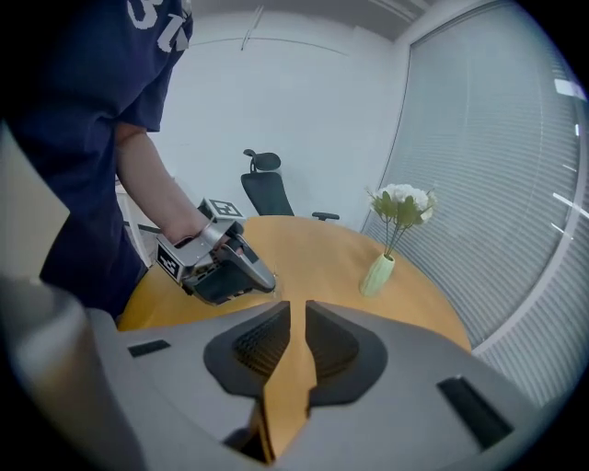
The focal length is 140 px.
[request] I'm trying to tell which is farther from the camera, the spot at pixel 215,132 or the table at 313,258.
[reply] the spot at pixel 215,132
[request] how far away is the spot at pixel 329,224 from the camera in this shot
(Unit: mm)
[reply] 748mm
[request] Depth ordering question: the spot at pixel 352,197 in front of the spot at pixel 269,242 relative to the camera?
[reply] no
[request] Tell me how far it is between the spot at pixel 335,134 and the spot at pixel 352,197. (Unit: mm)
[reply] 576mm
